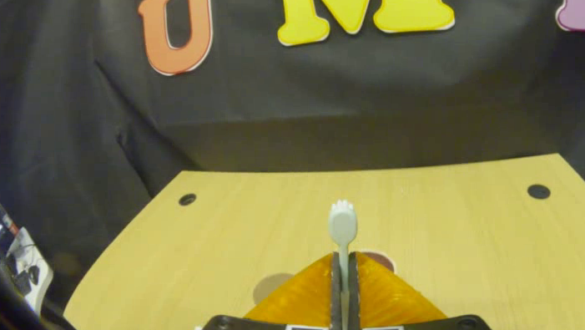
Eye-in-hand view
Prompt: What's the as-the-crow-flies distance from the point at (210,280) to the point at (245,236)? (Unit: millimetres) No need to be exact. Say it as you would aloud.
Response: one hundred twenty-five millimetres

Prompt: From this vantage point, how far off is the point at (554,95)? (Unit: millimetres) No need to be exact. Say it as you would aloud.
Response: three hundred twenty millimetres

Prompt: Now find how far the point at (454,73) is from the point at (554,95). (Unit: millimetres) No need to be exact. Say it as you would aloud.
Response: two hundred thirty-seven millimetres

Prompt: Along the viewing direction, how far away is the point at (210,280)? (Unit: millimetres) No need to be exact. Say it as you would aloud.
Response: four hundred ten millimetres

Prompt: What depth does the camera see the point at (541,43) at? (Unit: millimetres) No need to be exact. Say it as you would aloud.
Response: two hundred seventy-five millimetres

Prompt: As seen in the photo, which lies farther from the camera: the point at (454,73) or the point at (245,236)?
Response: the point at (245,236)

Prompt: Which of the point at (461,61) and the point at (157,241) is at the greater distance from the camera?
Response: the point at (157,241)

